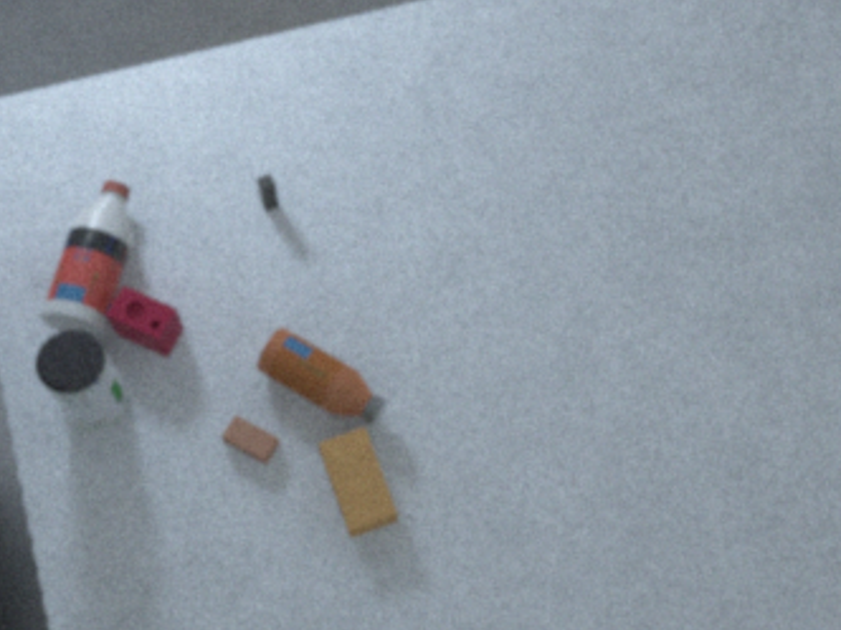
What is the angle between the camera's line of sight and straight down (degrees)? 23 deg
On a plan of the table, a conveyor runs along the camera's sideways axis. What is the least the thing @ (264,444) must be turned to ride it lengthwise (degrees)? 29 deg
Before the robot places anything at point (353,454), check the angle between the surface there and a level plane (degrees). 0 deg
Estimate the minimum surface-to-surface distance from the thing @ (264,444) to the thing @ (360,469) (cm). 4 cm
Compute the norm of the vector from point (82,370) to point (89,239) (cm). 18 cm
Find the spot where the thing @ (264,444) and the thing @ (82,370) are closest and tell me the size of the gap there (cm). 11 cm
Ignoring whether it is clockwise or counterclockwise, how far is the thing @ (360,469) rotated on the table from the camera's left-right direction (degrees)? 70 deg
